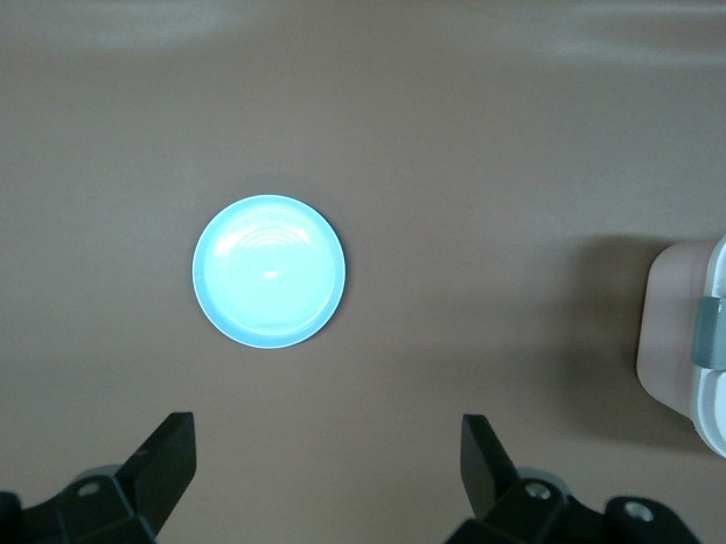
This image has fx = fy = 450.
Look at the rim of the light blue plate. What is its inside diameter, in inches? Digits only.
6.9

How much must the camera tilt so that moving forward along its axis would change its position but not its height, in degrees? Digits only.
89

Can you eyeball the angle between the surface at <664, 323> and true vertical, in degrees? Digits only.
8

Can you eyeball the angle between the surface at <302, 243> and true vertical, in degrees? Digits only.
87

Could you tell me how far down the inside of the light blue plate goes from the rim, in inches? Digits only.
0.5

